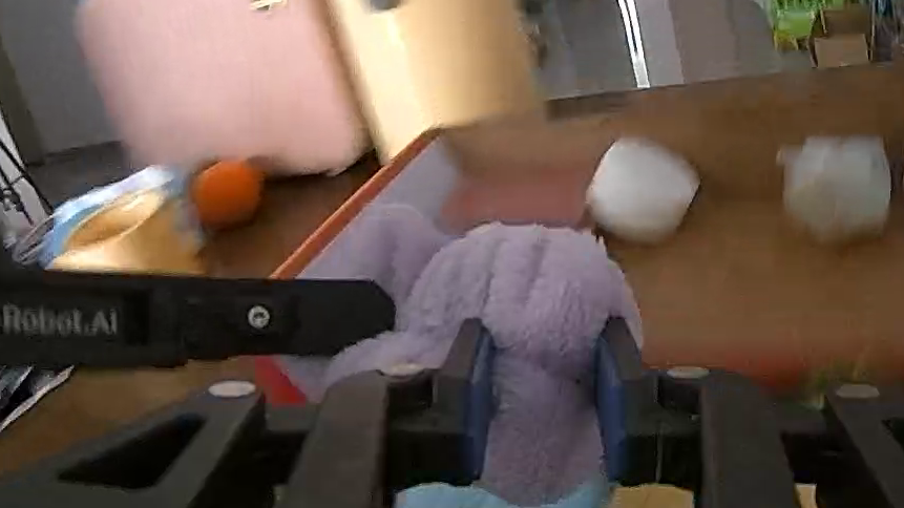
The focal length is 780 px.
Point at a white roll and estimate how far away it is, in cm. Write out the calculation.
Location: (642, 194)
Opposite edges: (594, 171), (686, 214)
Apparent span = √((686 − 594)² + (214 − 171)²) = 102 px
Physical span ≈ 6.2 cm
Distance from the camera = focal length × physical span / apparent span = 780 × 6.2 / 102 = 47.4 cm
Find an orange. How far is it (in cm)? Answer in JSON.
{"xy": [227, 189], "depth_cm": 65.6}
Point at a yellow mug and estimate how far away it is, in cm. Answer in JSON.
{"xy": [127, 236], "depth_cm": 51.5}
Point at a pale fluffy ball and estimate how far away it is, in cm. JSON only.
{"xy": [841, 189], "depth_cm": 40.7}
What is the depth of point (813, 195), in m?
0.413
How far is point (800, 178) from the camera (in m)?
0.419
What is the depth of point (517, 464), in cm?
14.4
